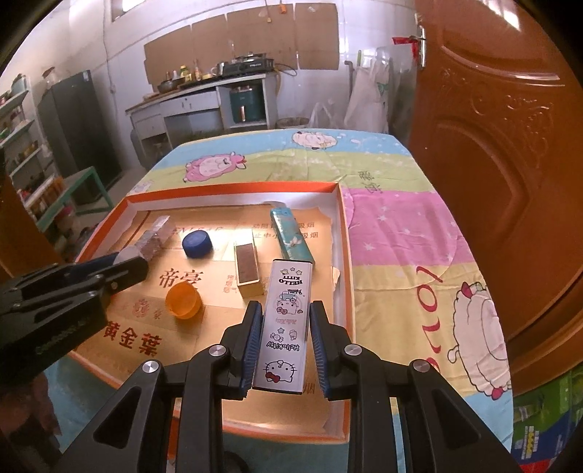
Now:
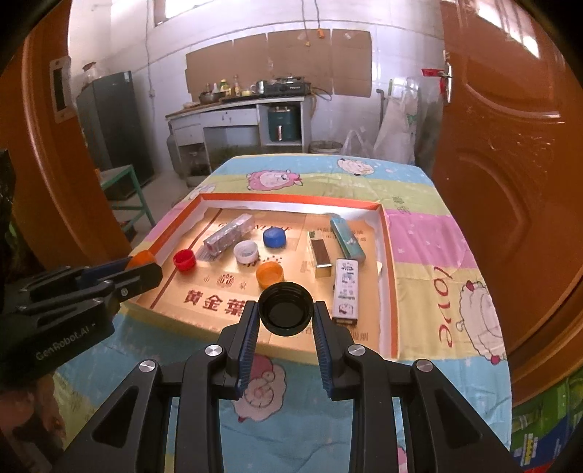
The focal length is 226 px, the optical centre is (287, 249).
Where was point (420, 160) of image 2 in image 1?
[394, 131]
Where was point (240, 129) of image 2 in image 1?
[202, 114]
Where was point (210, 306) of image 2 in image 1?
[125, 343]
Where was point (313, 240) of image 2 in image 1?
[239, 246]
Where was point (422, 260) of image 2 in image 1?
[399, 259]
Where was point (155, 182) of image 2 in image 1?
[123, 179]
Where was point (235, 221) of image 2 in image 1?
[153, 226]
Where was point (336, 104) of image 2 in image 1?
[302, 79]
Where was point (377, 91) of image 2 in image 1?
[345, 63]
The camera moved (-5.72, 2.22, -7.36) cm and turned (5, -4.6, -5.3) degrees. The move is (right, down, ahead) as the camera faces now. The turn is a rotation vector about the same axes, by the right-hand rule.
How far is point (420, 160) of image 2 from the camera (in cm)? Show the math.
Same point in image 1: (394, 131)
Lens distortion: too large to triangulate
Depth ~ 125.0 cm
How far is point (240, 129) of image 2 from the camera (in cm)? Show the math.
Same point in image 1: (202, 114)
Lens distortion: too large to triangulate
Depth ~ 177.3 cm
